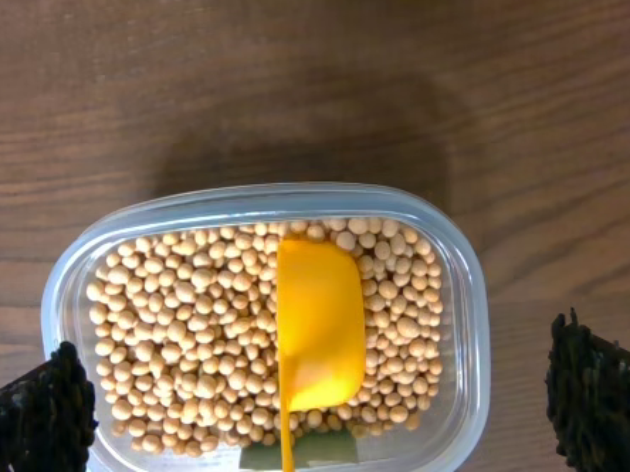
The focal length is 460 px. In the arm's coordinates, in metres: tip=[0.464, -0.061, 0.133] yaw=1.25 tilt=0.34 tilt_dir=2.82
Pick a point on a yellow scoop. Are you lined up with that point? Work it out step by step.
Yellow scoop: pixel (321, 322)
Where the gripper would land: (305, 295)
Gap right in the image: about 0.005 m
Gap up in the image: about -0.010 m
Image right, in the arm's axes = (cos(yaw), sin(yaw)) = (cos(1.25), sin(1.25)) = (0.315, 0.949)
Image up, in the arm's axes = (-sin(yaw), cos(yaw)) = (-0.949, 0.315)
Move = gap right * image right + gap up * image up = 0.005 * (0.315, 0.949) + (-0.010) * (-0.949, 0.315) = (0.011, 0.002) m
Target = tip + move = (0.464, -0.061) + (0.011, 0.002) = (0.475, -0.059) m
Distance to move = sqrt(0.011^2 + 0.002^2) = 0.011 m
Lined up (within 0.02 m)? 0.011 < 0.02, so yes
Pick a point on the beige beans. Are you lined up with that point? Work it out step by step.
Beige beans: pixel (196, 332)
Where the gripper would land: (305, 295)
Gap right in the image: about -0.042 m
Gap up in the image: about -0.019 m
Image right, in the arm's axes = (cos(yaw), sin(yaw)) = (cos(1.25), sin(1.25)) = (0.315, 0.949)
Image up, in the arm's axes = (-sin(yaw), cos(yaw)) = (-0.949, 0.315)
Move = gap right * image right + gap up * image up = -0.042 * (0.315, 0.949) + (-0.019) * (-0.949, 0.315) = (0.005, -0.046) m
Target = tip + move = (0.464, -0.061) + (0.005, -0.046) = (0.469, -0.107) m
Distance to move = sqrt(0.005^2 + (-0.046)^2) = 0.046 m
Lined up (within 0.02 m)? 0.046 >= 0.02, so no
